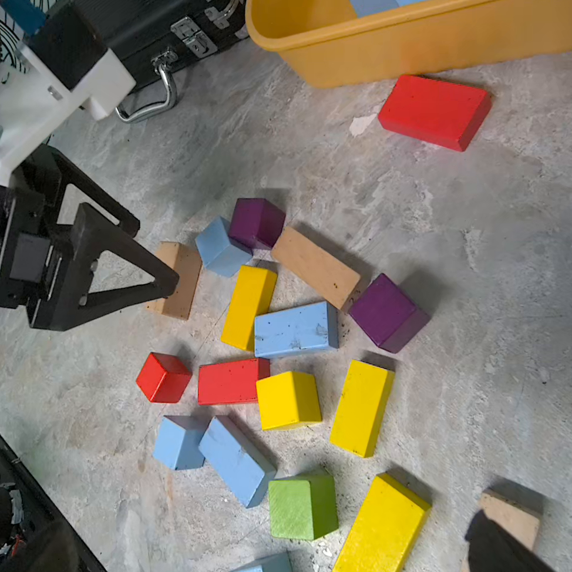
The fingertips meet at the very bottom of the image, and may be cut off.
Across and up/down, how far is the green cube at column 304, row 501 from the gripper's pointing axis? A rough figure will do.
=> right: 0.02 m, down: 0.10 m
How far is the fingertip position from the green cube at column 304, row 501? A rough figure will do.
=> 0.14 m
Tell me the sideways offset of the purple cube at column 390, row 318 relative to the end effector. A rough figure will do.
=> right: 0.07 m
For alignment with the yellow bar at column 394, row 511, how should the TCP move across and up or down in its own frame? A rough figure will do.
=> right: 0.07 m, down: 0.09 m
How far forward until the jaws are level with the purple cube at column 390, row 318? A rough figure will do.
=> 0.14 m
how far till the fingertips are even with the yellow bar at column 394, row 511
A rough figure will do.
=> 0.09 m
